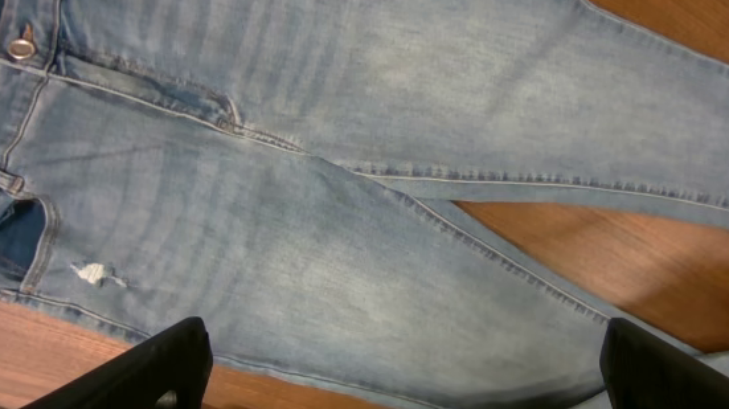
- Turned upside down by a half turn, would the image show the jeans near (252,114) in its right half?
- yes
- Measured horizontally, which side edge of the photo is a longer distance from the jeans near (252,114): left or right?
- right
